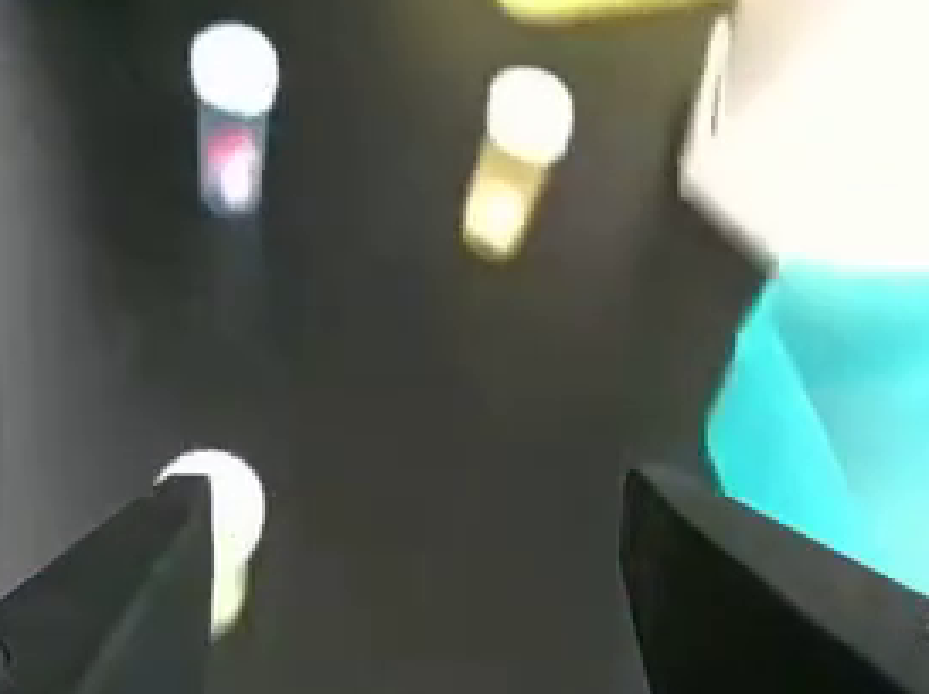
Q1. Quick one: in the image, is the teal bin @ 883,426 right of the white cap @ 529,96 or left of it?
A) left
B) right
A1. B)

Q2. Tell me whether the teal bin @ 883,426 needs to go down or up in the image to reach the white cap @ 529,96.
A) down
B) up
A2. B)

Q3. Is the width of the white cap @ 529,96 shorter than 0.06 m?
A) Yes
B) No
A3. A)

